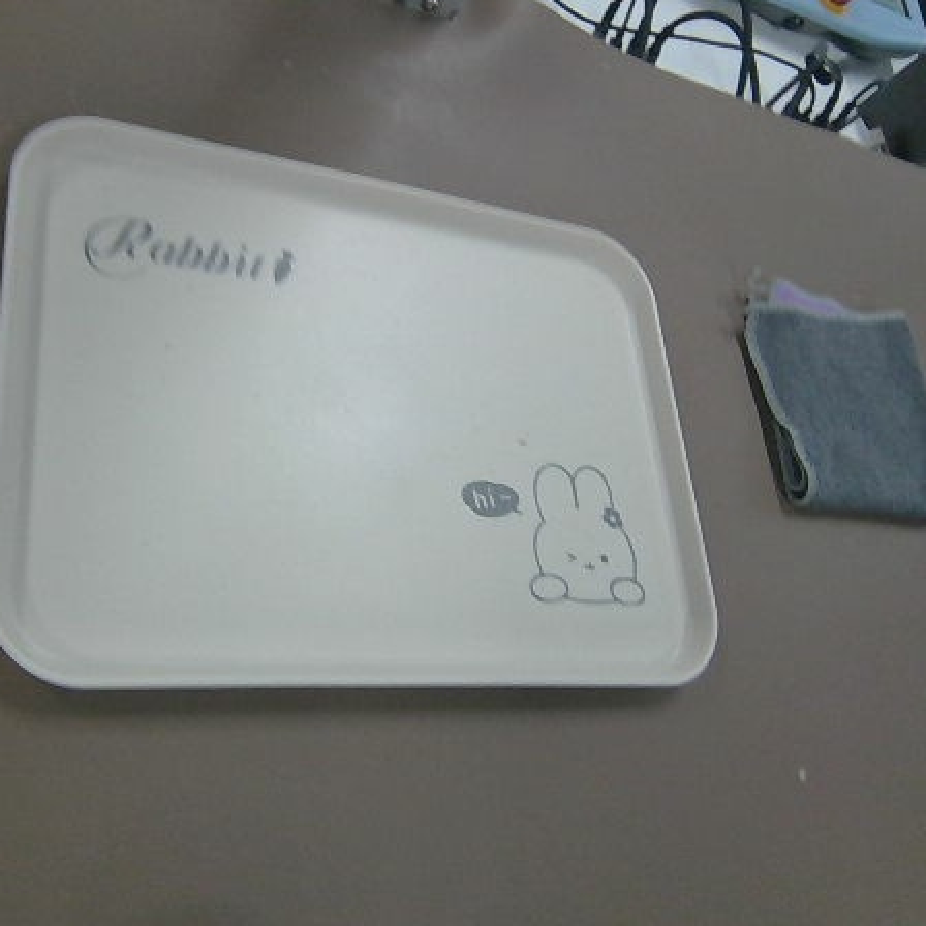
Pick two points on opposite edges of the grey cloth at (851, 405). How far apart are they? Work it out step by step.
True size ~ 11.8 cm
Opposite edges: (829, 313), (879, 516)
Size in pixels = sqrt((879 - 829)**2 + (516 - 313)**2) = 209 px
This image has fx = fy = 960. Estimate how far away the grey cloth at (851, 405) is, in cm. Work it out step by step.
Depth = focal length * true size / size in pixels = 960 * 11.8 / 209 = 54.2 cm
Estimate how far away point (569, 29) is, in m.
0.554
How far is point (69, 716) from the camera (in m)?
0.316
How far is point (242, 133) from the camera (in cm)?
43.4
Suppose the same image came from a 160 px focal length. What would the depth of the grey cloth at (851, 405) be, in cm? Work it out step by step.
Depth = focal length * true size / size in pixels = 160 * 11.8 / 209 = 9.0 cm
